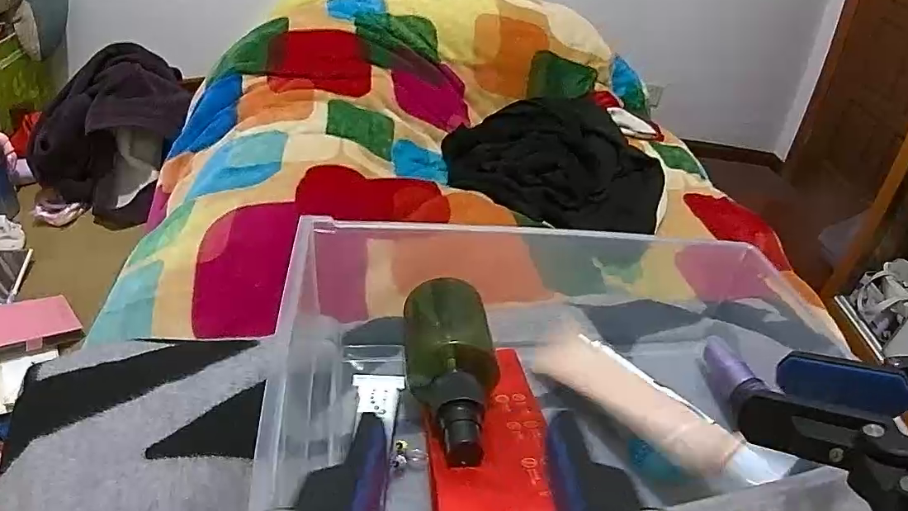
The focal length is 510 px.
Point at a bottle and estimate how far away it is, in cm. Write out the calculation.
Location: (452, 371)
Edges: (406, 374), (499, 369)
Span in pixels = sqrt((499 - 406)^2 + (374 - 369)^2) = 93 px
True span: about 3.8 cm
Distance = focal length * true span / span in pixels = 510 * 3.8 / 93 = 20.8 cm
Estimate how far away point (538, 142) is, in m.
0.65
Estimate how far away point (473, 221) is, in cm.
47.9
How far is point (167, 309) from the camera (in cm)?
34.0
